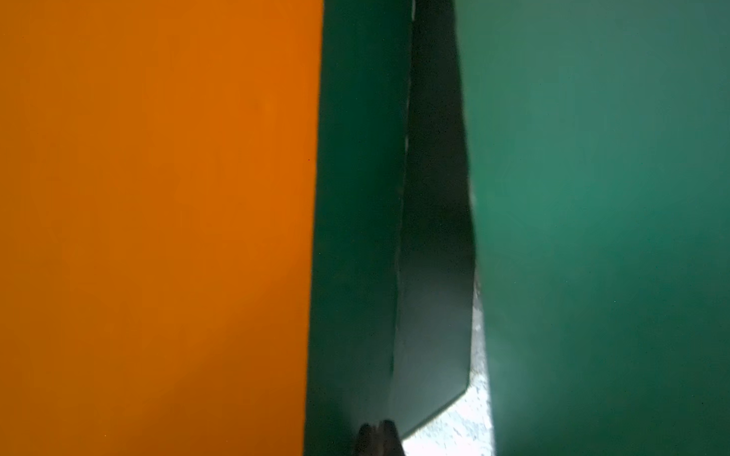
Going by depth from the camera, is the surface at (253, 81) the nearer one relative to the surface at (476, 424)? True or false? true
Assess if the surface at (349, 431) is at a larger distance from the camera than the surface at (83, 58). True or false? true
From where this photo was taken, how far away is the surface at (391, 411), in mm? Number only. 112
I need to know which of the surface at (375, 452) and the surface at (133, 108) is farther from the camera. surface at (375, 452)
